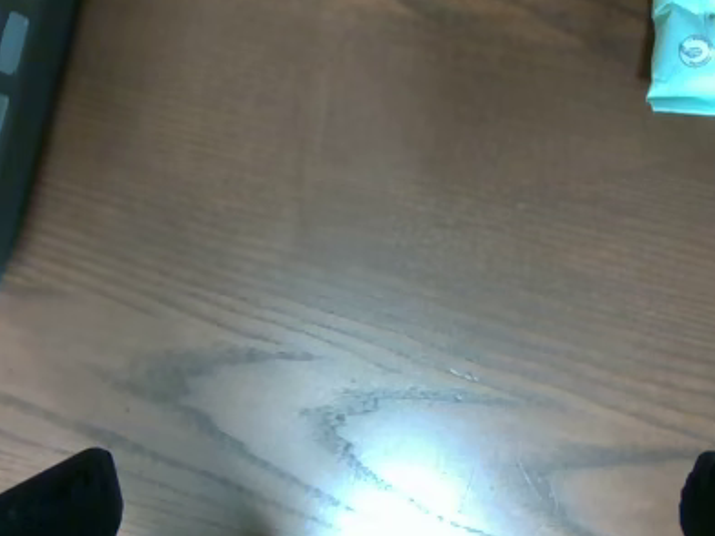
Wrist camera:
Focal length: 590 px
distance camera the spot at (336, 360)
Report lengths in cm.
31.2 centimeters, roughly.
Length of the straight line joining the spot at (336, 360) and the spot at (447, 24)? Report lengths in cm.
approx 18.1 centimeters
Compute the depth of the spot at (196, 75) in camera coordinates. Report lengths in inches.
Its depth is about 12.3 inches.
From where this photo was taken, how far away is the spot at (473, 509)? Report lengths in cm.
It's about 30.7 centimeters away.
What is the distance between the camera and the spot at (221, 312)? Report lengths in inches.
12.5 inches or so.
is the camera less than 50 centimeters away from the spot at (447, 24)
Yes.
